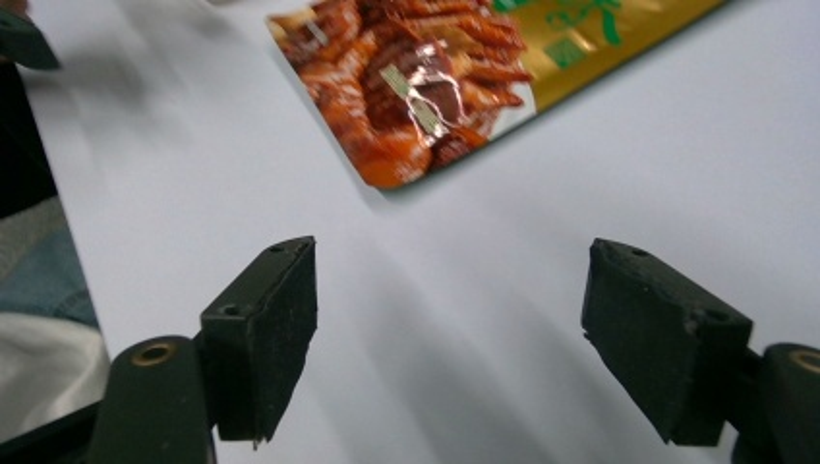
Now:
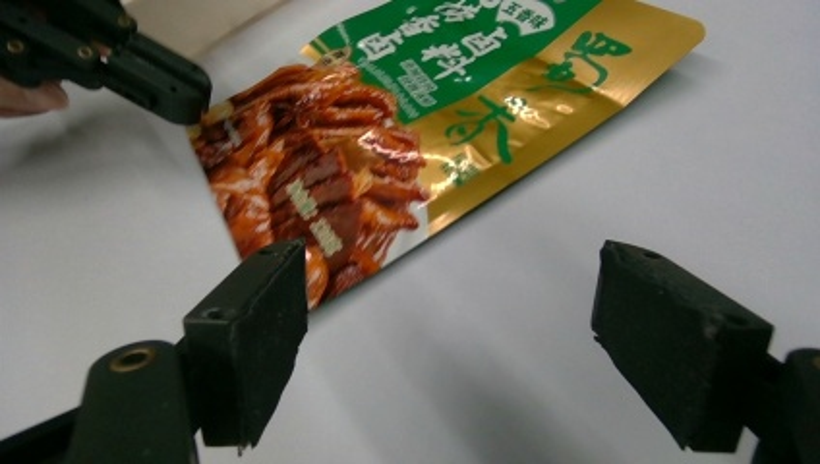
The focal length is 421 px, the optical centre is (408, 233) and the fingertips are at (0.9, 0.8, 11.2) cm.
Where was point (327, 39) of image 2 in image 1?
out of view
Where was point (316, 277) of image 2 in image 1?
[417, 153]
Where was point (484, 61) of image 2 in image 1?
out of view
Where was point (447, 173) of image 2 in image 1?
[551, 56]
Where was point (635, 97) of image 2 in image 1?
out of view
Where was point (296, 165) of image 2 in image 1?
[389, 52]
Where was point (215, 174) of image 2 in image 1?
[303, 69]
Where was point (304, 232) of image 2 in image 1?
[402, 113]
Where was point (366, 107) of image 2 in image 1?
[460, 0]
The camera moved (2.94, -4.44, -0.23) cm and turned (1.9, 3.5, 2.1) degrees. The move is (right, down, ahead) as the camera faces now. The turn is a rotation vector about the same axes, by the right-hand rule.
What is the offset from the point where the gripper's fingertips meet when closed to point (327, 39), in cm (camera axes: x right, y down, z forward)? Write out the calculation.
Same point in image 1: out of view, so can't triangulate
Depth: about 25.0 cm
Right of the camera = (x - centre x) * depth / focal length = (327 - 408) * 25.0 / 421 = -4.8 cm
Down from the camera = (y - centre y) * depth / focal length = (39 - 233) * 25.0 / 421 = -11.5 cm
From the fingertips = (right, down, depth) - fingertips = (-4.8, -11.5, 25.0) - (0.9, 0.8, 11.2) = (-5.7, -12.3, 13.8) cm
Between the fingers? no
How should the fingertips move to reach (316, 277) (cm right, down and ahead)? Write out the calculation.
Same point in image 1: (417, 153)
Lens distortion: small
Corrected for the turn = (417, 153) rotated by (-1.9, -3.5, -2.1) degrees = (389, 168)
Parallax in y = 168 - 277 = -109 px
Pixels from centre = 168 - 233 = -65 px
Depth = (focal length * move down - pixels from centre * move ahead) / parallax = (421 * (-4.44) - (-65) * (-0.23)) / (-109) = (-1869.24 - 14.95) / (-109) = -1884.19 / (-109) = 17.3 cm
Right of the camera = (x - centre x) * depth / focal length = (316 - 408) * 17.3 / 421 = -3.8 cm
Down from the camera = (y - centre y) * depth / focal length = (277 - 233) * 17.3 / 421 = 1.8 cm
From the fingertips = (right, down, depth) - fingertips = (-3.8, 1.8, 17.3) - (0.9, 0.8, 11.2) = (-4.7, 1.0, 6.1) cm
Between the fingers? no
